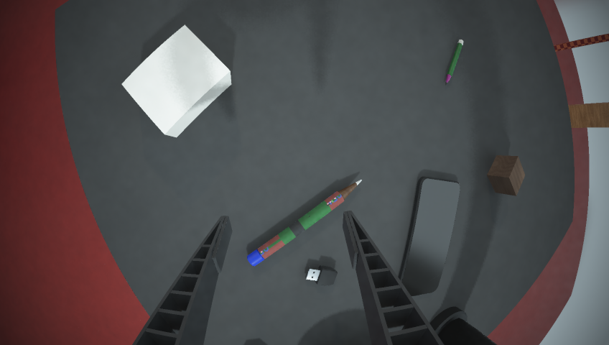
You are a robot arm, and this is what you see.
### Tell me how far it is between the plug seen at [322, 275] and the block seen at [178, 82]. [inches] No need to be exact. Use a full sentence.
A straight line from the plug seen at [322, 275] to the block seen at [178, 82] would be 8 in long.

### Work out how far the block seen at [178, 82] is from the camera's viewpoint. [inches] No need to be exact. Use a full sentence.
The camera sees the block seen at [178, 82] at a depth of 6 in.

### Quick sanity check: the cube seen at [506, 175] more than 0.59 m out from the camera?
no

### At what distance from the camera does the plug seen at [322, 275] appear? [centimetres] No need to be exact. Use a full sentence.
The depth of the plug seen at [322, 275] is 23 cm.

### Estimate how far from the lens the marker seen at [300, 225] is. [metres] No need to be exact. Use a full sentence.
The distance between the lens and the marker seen at [300, 225] is 0.22 m.

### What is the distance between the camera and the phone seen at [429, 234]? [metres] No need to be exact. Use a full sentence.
From the viewpoint of this photo, the phone seen at [429, 234] is 0.27 m away.

